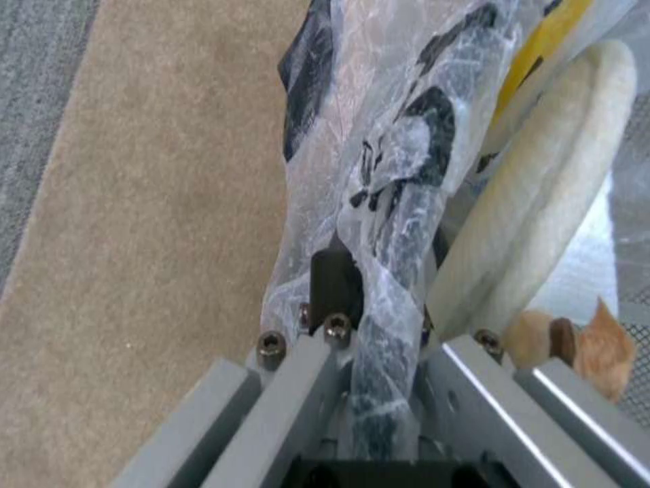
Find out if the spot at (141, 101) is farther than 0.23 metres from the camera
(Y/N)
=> Y
